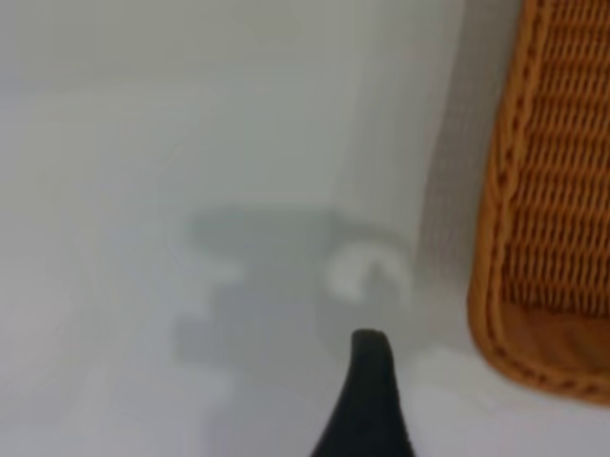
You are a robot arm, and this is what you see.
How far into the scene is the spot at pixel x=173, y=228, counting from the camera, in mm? 385
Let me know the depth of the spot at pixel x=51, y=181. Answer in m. 0.386
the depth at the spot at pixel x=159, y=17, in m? 0.396
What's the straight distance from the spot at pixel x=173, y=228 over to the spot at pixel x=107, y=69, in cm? 11.6
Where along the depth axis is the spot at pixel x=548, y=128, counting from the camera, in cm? 36.4
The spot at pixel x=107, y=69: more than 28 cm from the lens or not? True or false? true
